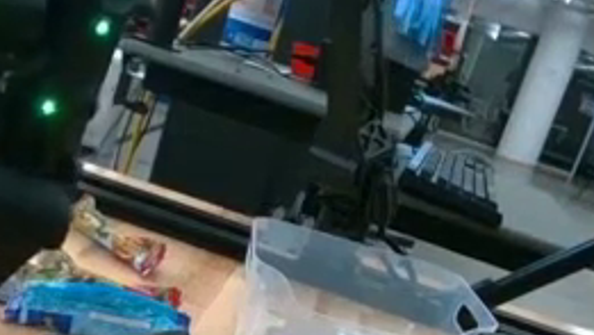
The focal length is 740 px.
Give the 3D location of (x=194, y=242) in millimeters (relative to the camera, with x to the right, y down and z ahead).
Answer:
(-121, 89, 860)

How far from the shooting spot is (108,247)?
2.441 ft

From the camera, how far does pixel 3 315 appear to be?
0.531m

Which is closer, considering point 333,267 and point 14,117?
point 14,117

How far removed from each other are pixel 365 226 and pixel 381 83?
0.498 feet

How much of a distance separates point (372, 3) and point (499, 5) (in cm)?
435.3

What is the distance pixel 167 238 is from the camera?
85.1 cm

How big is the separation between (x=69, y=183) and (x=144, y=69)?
40.09 inches

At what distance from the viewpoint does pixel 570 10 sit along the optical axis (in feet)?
15.215

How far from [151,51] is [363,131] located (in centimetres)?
83.0

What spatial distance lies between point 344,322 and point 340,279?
10.1cm

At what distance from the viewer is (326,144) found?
732 mm

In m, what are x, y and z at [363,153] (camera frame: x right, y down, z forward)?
(0.062, -0.012, 0.712)

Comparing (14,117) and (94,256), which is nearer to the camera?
(14,117)

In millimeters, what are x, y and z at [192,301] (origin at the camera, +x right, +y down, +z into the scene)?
(-94, 121, 651)

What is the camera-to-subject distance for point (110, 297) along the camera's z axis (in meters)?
0.546

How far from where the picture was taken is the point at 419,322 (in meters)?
0.651

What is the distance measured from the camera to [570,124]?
4650mm

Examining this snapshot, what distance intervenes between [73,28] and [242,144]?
3.585ft

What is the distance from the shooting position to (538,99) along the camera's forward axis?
185.49 inches
